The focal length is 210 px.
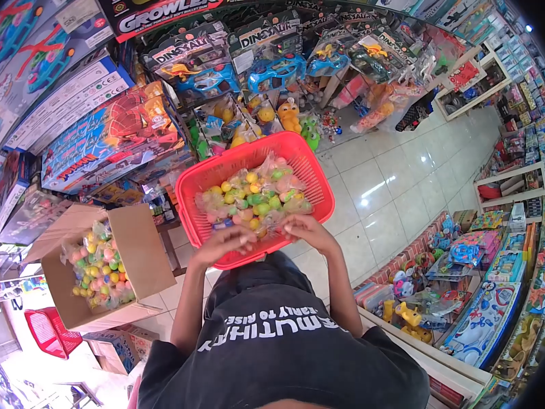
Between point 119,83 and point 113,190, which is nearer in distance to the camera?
point 119,83

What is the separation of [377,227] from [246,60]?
1.535 meters

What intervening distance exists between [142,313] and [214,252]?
1.399ft

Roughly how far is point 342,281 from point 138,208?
60.4cm

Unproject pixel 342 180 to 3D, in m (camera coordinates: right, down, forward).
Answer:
(0.530, -0.183, 1.524)

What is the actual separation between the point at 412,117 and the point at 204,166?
1567mm

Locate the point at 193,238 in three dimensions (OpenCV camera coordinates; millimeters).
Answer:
(-200, 86, 505)

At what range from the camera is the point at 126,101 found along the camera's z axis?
0.344m

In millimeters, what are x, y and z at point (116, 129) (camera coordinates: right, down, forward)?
(-329, -162, 335)

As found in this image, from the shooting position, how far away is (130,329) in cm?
112.1

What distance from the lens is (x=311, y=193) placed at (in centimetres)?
67.2

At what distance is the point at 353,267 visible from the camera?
4.662 ft

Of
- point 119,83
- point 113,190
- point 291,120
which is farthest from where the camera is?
point 291,120

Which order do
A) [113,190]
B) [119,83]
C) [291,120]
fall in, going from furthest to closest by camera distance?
[291,120], [113,190], [119,83]

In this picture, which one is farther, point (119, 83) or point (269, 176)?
point (269, 176)

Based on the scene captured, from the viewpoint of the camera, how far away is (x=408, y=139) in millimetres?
1725

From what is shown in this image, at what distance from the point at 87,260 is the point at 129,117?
649mm

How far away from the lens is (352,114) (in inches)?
61.09

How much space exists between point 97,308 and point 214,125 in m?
0.897

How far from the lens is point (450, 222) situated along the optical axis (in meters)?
1.499

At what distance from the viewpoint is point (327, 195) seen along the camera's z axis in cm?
59.8

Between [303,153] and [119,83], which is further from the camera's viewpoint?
[303,153]

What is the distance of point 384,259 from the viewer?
4.865 feet
